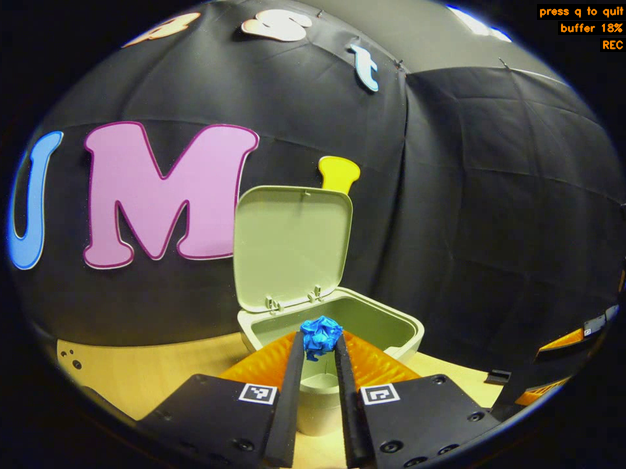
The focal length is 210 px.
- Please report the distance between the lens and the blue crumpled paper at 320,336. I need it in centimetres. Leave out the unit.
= 12.8
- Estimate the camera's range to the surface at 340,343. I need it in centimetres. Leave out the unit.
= 11.8
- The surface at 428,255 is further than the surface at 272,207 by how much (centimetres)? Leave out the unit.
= 48.3
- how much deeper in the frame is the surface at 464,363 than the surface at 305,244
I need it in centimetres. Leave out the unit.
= 24.8
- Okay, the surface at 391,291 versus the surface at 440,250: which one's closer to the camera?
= surface at 440,250
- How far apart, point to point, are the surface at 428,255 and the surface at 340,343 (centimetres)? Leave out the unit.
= 77.6
